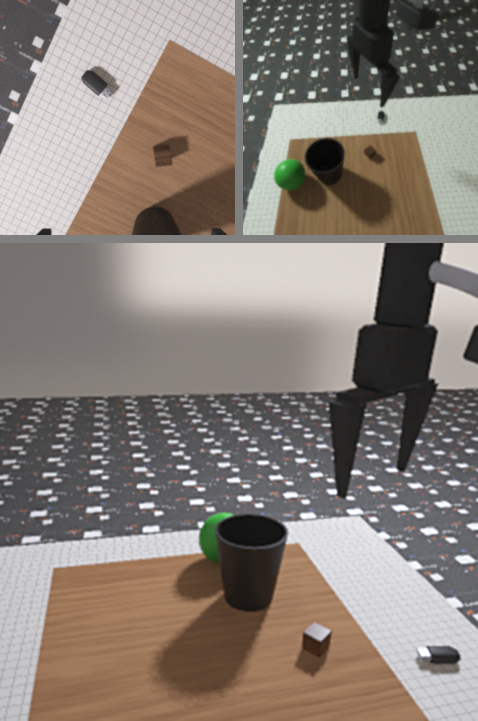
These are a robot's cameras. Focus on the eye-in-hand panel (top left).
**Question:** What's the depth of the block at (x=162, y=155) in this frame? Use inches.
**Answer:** I'd estimate 11.3 in.

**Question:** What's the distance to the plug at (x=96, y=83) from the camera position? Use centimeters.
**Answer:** Estimated at 28.7 cm.

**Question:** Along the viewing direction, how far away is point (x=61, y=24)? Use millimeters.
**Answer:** The camera is 289 mm from point (x=61, y=24).

